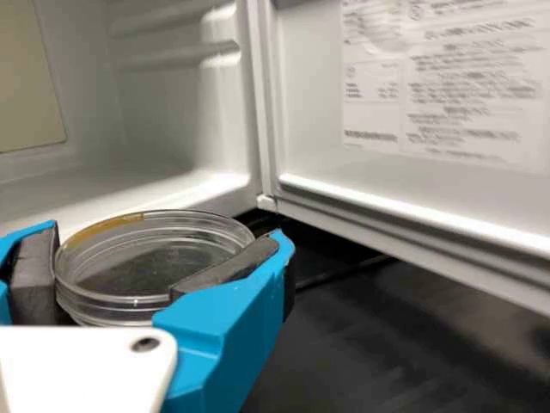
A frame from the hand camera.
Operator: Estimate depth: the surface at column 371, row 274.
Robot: 35 cm or so.
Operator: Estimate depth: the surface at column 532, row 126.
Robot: 20 cm or so.
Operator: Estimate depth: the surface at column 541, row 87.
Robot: 20 cm or so.
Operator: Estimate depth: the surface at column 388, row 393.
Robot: 22 cm or so.
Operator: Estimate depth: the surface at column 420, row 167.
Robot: 26 cm or so.
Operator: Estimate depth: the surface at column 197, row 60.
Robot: 43 cm or so.
